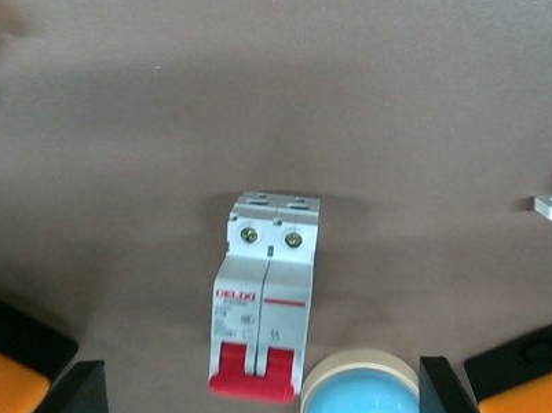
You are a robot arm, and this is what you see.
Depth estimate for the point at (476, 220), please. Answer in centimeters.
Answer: 24.4 cm
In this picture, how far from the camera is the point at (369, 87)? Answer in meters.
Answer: 0.230 m
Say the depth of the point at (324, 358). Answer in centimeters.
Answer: 27.5 cm
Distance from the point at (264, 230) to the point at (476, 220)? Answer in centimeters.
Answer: 10.2 cm
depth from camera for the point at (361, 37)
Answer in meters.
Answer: 0.224 m
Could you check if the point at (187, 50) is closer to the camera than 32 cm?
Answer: Yes
